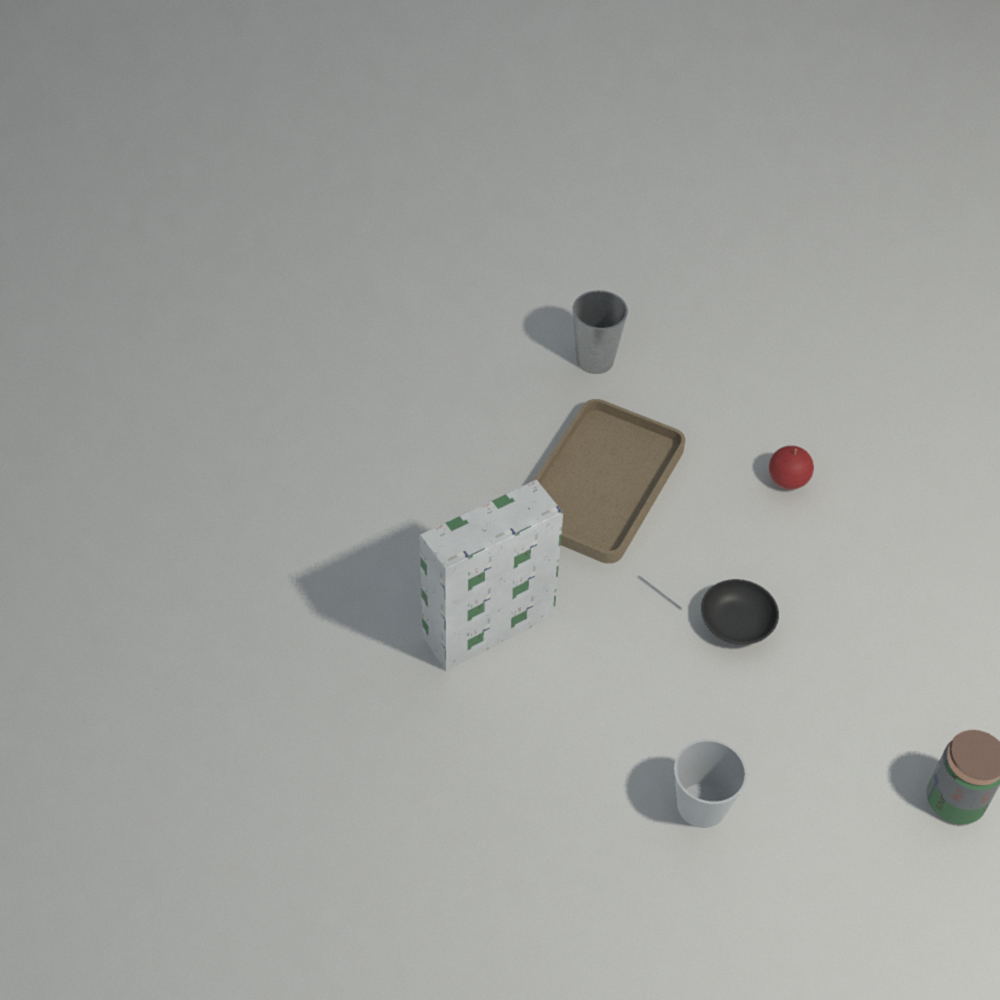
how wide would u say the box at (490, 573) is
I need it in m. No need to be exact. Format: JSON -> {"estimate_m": 0.2}
